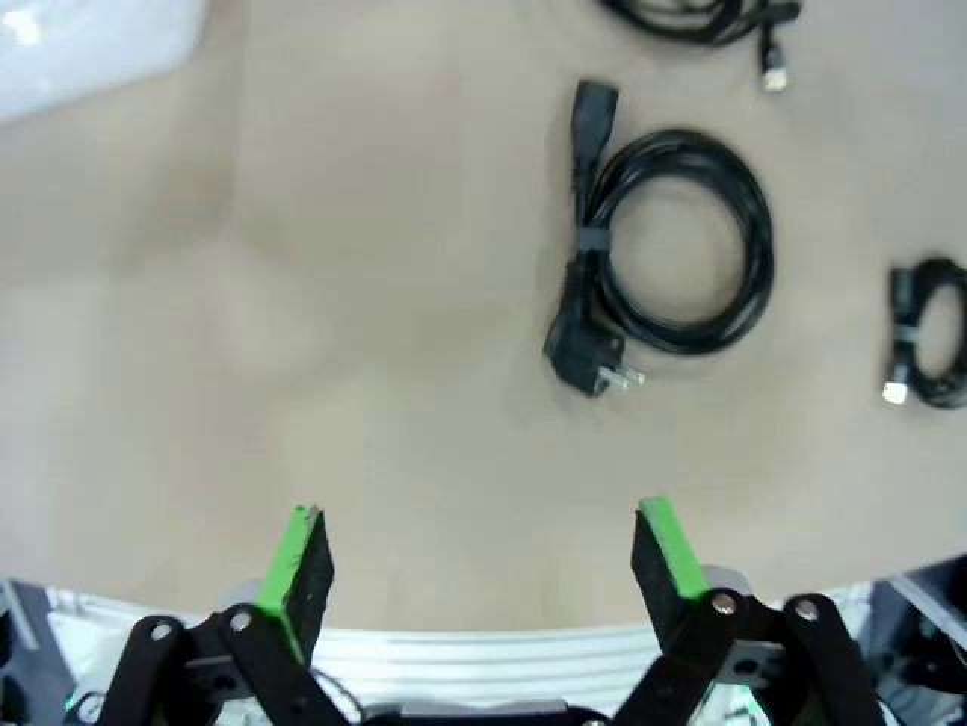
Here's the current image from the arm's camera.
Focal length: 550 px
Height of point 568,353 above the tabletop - 2.7 centimetres
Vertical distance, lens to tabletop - 29.3 centimetres
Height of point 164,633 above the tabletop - 21.7 centimetres
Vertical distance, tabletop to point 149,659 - 22.5 centimetres
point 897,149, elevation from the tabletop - 0.0 centimetres
